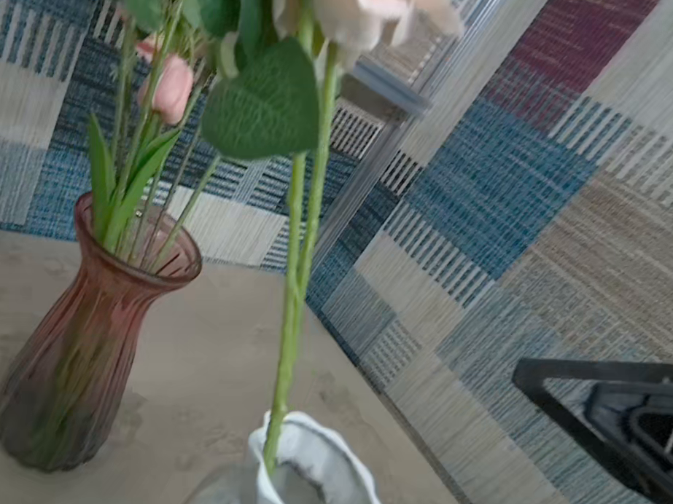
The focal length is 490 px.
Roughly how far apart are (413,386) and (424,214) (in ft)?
0.91

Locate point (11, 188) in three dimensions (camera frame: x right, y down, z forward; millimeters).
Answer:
(-421, -81, 566)

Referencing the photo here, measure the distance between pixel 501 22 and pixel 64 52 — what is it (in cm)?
66.7

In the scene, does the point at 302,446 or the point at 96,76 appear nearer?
the point at 302,446

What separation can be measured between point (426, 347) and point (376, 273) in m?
0.16

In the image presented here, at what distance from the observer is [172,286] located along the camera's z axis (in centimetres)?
31.3

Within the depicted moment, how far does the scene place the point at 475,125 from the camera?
88.2cm

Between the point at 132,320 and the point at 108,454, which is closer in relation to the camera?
the point at 132,320

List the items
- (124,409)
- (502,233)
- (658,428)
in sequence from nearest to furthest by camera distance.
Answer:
(658,428)
(124,409)
(502,233)

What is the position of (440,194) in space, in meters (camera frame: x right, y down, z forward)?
(0.162, -0.087, 0.901)

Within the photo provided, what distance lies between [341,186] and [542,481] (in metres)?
0.55

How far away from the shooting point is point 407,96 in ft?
2.77

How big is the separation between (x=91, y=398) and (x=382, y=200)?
70.4 centimetres

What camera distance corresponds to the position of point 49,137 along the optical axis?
0.57 m

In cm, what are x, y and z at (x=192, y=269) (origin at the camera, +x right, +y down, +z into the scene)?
(-10.4, 1.2, 33.6)

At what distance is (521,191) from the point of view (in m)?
0.83

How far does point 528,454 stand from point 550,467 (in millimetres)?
28

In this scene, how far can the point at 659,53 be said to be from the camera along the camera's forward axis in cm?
75.2

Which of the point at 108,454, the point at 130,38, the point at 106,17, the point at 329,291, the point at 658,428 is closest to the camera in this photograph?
the point at 658,428

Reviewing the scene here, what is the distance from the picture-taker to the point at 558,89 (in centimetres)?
81.7

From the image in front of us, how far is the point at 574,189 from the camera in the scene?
0.78 m

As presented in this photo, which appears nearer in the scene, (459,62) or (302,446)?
(302,446)

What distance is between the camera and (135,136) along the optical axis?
0.32 m
